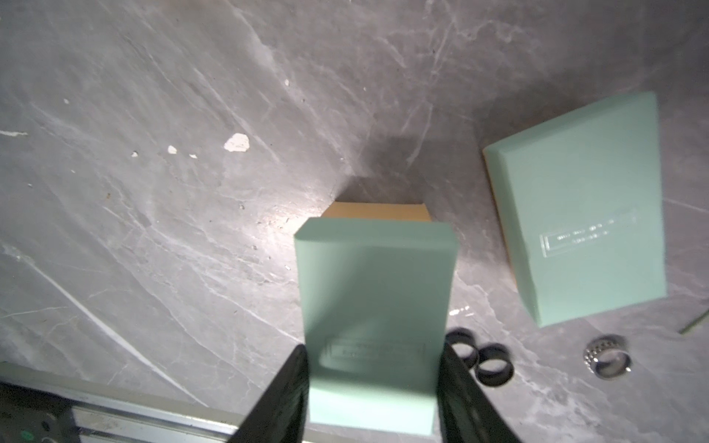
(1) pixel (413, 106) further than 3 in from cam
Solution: yes
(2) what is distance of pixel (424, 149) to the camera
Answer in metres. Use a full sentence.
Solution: The depth of pixel (424, 149) is 0.12 m.
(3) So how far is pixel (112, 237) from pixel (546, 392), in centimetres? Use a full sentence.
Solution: Taking depth into account, pixel (112, 237) and pixel (546, 392) are 29 cm apart.
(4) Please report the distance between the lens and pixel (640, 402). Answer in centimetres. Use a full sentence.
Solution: The estimated depth of pixel (640, 402) from the camera is 16 cm.
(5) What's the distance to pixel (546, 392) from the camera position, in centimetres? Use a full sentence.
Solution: Along the camera's viewing axis, pixel (546, 392) is 16 cm out.
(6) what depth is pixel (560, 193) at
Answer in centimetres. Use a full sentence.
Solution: The camera sees pixel (560, 193) at a depth of 9 cm.
